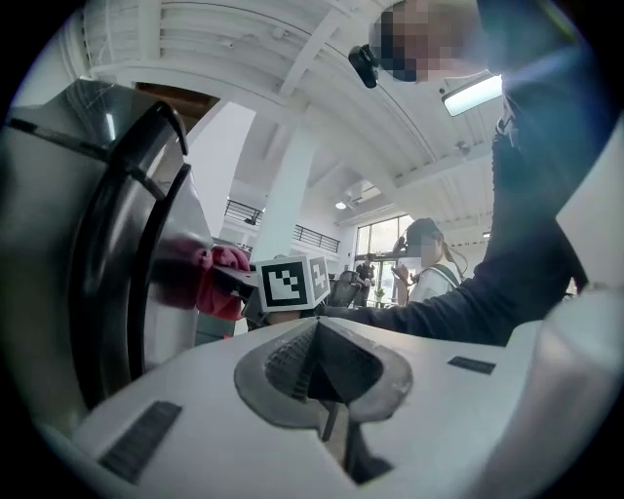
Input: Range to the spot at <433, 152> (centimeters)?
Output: 139.9 cm
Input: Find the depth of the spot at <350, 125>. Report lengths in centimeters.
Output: 141.3 cm
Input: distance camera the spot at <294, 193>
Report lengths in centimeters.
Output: 102.6 cm
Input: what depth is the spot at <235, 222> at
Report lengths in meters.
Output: 5.702 m
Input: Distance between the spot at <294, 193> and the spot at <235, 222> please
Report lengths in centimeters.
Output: 569.8 cm
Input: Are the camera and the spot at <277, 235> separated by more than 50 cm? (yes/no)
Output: Yes
